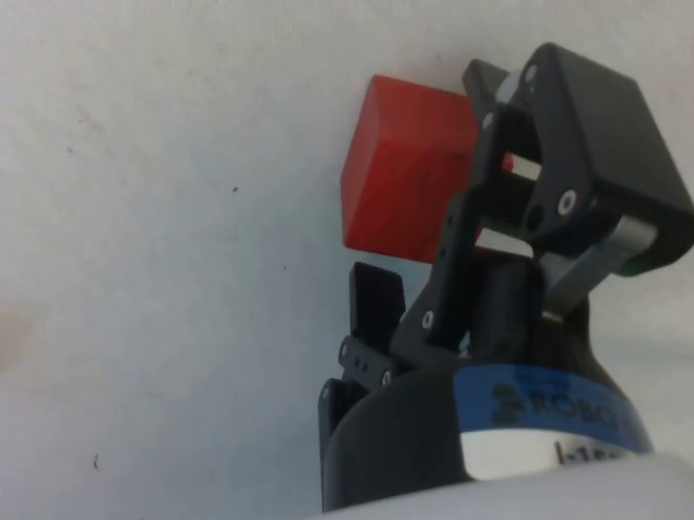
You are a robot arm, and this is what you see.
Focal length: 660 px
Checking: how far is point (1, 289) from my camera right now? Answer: 32.2 cm
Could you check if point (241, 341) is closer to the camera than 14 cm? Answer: No
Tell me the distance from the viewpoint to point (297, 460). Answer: 41.9 cm
